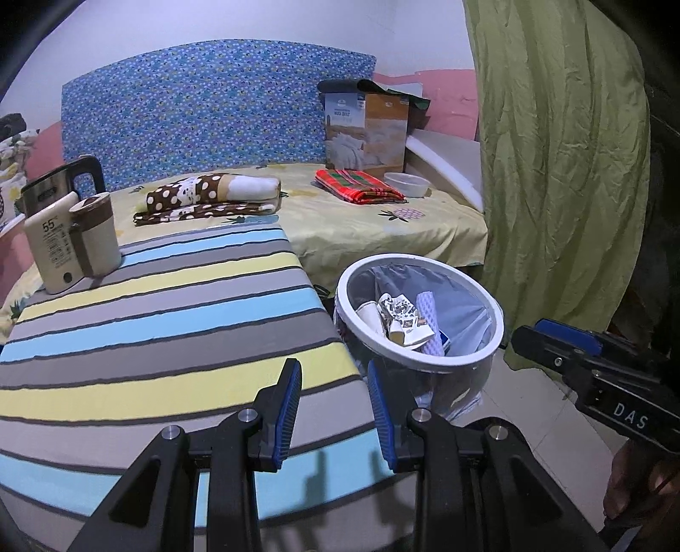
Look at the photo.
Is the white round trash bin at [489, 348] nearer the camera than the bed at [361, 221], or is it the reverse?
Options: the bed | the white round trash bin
the white round trash bin
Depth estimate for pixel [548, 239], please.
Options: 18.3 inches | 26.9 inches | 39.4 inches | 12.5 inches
26.9 inches
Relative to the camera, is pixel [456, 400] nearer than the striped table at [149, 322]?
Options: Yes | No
No
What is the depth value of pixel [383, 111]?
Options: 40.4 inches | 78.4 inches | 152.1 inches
40.4 inches
